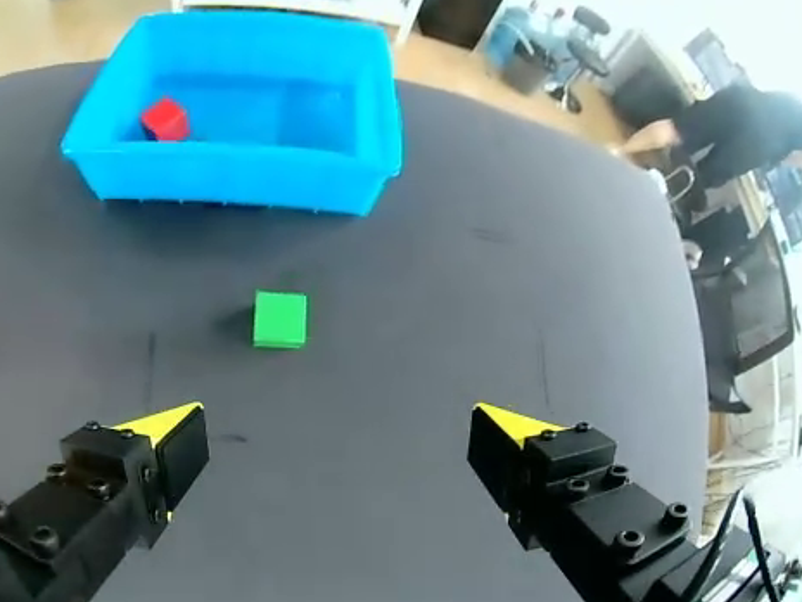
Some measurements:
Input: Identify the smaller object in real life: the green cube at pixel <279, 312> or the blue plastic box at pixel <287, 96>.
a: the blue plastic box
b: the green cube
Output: b
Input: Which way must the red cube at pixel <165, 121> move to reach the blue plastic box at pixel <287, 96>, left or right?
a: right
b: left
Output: a
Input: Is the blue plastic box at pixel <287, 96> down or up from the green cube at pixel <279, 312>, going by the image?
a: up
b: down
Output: a
